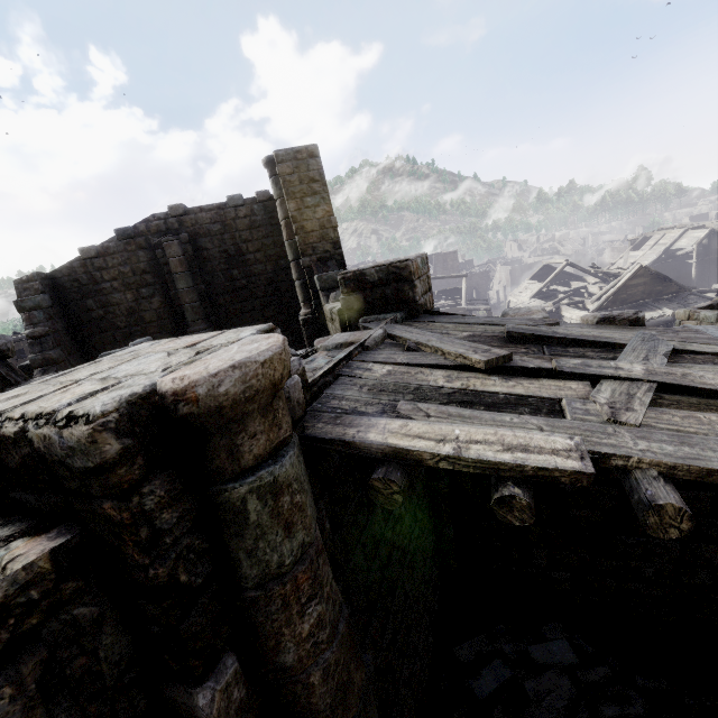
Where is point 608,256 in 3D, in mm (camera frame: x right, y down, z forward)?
(49280, -20266, 70875)

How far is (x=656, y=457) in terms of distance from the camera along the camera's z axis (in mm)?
2176

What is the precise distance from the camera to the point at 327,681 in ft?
6.90

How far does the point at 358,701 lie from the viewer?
7.53ft

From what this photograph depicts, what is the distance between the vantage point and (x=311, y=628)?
79.4 inches

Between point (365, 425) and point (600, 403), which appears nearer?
point (365, 425)

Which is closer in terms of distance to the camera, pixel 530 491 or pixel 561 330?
pixel 530 491

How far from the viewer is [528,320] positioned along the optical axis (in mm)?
5309

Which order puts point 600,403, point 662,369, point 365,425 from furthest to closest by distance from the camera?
point 662,369, point 600,403, point 365,425

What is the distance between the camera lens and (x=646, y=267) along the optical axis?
1133 inches

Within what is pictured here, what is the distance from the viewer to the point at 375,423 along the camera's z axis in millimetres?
2625

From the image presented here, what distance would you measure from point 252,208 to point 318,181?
544 cm

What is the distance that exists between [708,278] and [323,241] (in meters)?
46.8

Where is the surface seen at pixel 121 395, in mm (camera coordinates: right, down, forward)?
(-964, 148, 1459)

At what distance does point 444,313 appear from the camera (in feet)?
19.4

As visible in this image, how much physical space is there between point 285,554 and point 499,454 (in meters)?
1.33

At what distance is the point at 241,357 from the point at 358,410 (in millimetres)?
1463

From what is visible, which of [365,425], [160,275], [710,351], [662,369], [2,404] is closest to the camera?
[2,404]

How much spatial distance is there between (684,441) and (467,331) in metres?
2.93

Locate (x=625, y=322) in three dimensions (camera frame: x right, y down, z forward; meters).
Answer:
(3.73, -0.51, 5.03)

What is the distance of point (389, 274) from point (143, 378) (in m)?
4.63

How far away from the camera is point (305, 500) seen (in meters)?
2.03

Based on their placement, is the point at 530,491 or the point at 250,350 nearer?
the point at 250,350
